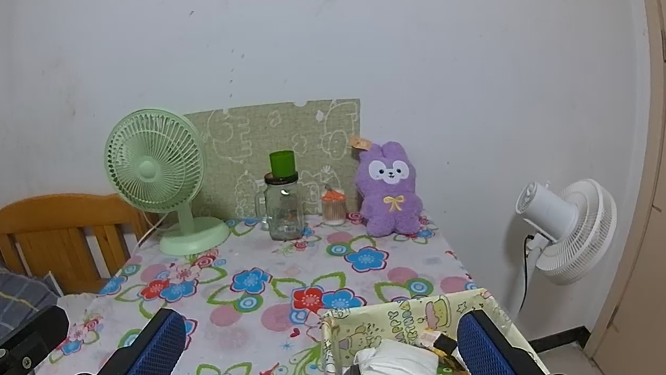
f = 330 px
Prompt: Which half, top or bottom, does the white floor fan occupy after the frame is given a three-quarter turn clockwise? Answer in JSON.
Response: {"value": "top"}

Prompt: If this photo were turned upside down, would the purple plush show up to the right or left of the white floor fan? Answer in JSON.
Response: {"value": "right"}

